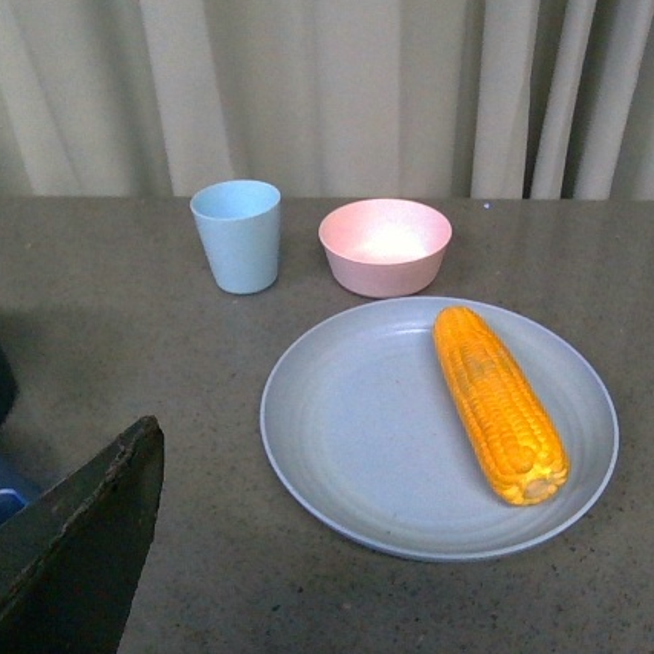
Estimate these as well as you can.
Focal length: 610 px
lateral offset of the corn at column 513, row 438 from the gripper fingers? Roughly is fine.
8 centimeters to the right
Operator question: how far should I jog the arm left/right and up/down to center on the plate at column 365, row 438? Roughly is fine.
1 centimeter to the left and 21 centimeters down
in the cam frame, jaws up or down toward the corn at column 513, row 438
Down
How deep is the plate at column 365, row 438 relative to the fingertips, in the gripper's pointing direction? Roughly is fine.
22 centimeters
